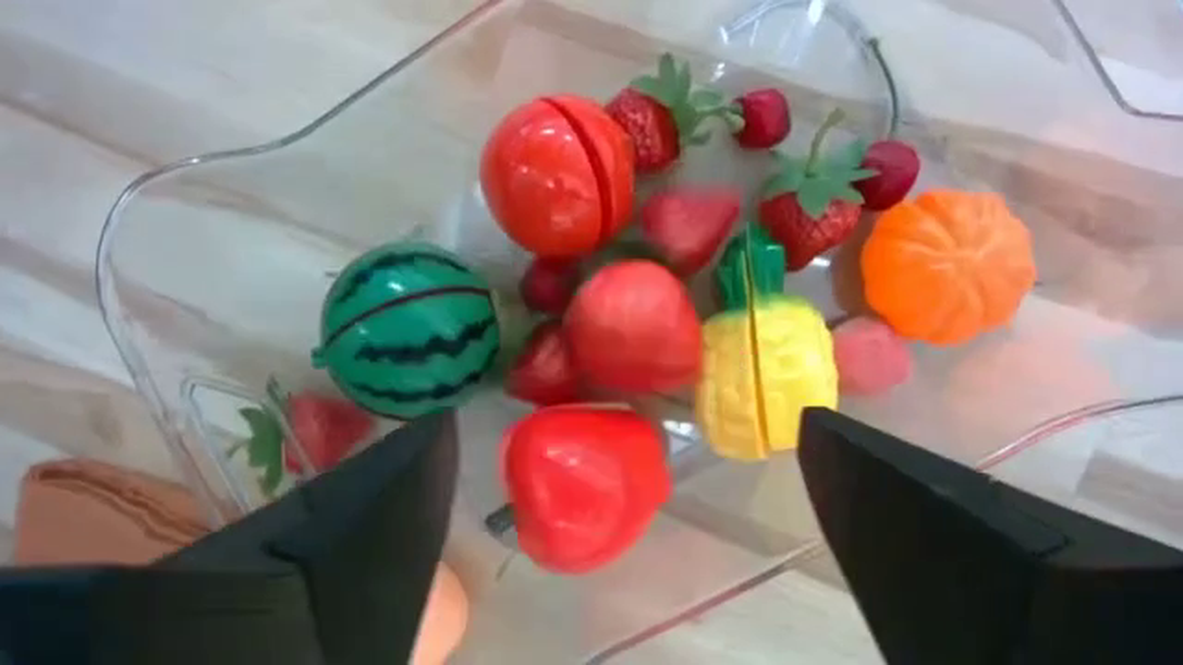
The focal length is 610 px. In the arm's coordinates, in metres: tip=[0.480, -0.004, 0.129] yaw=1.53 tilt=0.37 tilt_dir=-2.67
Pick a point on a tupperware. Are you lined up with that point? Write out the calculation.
Tupperware: pixel (220, 185)
Going straight down, the gripper lands at: (674, 376)
Gap right in the picture ≈ -0.200 m
Gap up in the picture ≈ 0.076 m
Picture right, in the arm's axes = (cos(yaw), sin(yaw)) = (cos(1.53), sin(1.53)) = (0.041, 0.999)
Picture up, in the arm's axes = (-sin(yaw), cos(yaw)) = (-0.999, 0.041)
Move = gap right × picture right + gap up × picture up = -0.200 × (0.041, 0.999) + 0.076 × (-0.999, 0.041) = (-0.084, -0.197) m
Goal = tip + move = (0.480, -0.004) + (-0.084, -0.197) = (0.396, -0.201) m
Length of the move = √((-0.084)² + (-0.197)²) = 0.214 m
Lined up (within 0.02 m)? 0.214 ≥ 0.02, so no
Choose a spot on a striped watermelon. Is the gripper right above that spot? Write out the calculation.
Striped watermelon: pixel (409, 331)
Going straight down, the gripper lands at: (674, 376)
Gap right in the picture ≈ -0.082 m
Gap up in the picture ≈ 0.015 m
Picture right, in the arm's axes = (cos(yaw), sin(yaw)) = (cos(1.53), sin(1.53)) = (0.041, 0.999)
Picture up, in the arm's axes = (-sin(yaw), cos(yaw)) = (-0.999, 0.041)
Move = gap right × picture right + gap up × picture up = -0.082 × (0.041, 0.999) + 0.015 × (-0.999, 0.041) = (-0.018, -0.081) m
Goal = tip + move = (0.480, -0.004) + (-0.018, -0.081) = (0.462, -0.085) m
Length of the move = √((-0.018)² + (-0.081)²) = 0.083 m
Lined up (within 0.02 m)? 0.083 ≥ 0.02, so no
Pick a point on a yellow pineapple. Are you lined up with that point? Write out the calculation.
Yellow pineapple: pixel (766, 370)
Going straight down, the gripper lands at: (674, 376)
Gap right in the picture ≈ 0.029 m
Gap up in the picture ≈ 0.003 m
Picture right, in the arm's axes = (cos(yaw), sin(yaw)) = (cos(1.53), sin(1.53)) = (0.041, 0.999)
Picture up, in the arm's axes = (-sin(yaw), cos(yaw)) = (-0.999, 0.041)
Move = gap right × picture right + gap up × picture up = 0.029 × (0.041, 0.999) + 0.003 × (-0.999, 0.041) = (-0.002, 0.029) m
Goal = tip + move = (0.480, -0.004) + (-0.002, 0.029) = (0.478, 0.025) m
Length of the move = √((-0.002)² + 0.029²) = 0.029 m
Lined up (within 0.02 m)? 0.029 ≥ 0.02, so no
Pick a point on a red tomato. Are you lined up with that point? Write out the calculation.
Red tomato: pixel (561, 176)
Going straight down, the gripper lands at: (674, 376)
Gap right in the picture ≈ -0.036 m
Gap up in the picture ≈ 0.064 m
Picture right, in the arm's axes = (cos(yaw), sin(yaw)) = (cos(1.53), sin(1.53)) = (0.041, 0.999)
Picture up, in the arm's axes = (-sin(yaw), cos(yaw)) = (-0.999, 0.041)
Move = gap right × picture right + gap up × picture up = -0.036 × (0.041, 0.999) + 0.064 × (-0.999, 0.041) = (-0.065, -0.033) m
Goal = tip + move = (0.480, -0.004) + (-0.065, -0.033) = (0.415, -0.037) m
Length of the move = √((-0.065)² + (-0.033)²) = 0.073 m
Lined up (within 0.02 m)? 0.073 ≥ 0.02, so no
